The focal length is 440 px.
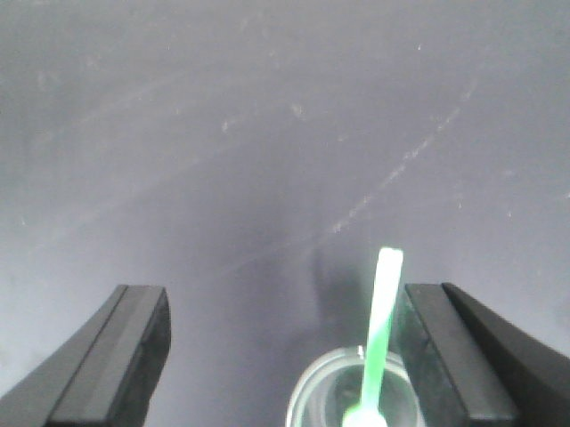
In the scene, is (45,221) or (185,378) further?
(45,221)

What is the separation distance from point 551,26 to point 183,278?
0.237m

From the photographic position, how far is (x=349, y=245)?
8.51 inches

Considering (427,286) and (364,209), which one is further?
(364,209)

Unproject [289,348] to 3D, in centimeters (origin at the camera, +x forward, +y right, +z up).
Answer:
(20.5, 0.2, -6.9)

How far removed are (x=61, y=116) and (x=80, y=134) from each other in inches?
0.83

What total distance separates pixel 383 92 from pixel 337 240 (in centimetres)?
8.7

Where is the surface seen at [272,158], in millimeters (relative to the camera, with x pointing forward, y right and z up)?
(241, -7, 22)

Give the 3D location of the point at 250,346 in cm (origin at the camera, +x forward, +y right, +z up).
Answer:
(20.8, -1.6, -6.9)

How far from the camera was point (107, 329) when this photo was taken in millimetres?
93

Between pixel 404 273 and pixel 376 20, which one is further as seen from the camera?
pixel 376 20

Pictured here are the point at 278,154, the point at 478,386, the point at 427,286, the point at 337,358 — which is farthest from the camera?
the point at 278,154

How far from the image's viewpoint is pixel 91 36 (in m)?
0.295

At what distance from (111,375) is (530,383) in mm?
70

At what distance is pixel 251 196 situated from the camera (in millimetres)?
236

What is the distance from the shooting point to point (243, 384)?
203 mm

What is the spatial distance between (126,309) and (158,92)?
197mm

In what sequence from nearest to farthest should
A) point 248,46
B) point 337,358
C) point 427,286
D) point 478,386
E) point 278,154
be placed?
point 478,386, point 427,286, point 337,358, point 278,154, point 248,46

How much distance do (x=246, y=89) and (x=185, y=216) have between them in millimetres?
83

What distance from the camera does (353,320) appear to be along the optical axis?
8.06 inches

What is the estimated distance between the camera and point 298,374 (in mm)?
200

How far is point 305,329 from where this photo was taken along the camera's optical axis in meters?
0.207

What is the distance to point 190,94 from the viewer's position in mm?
266
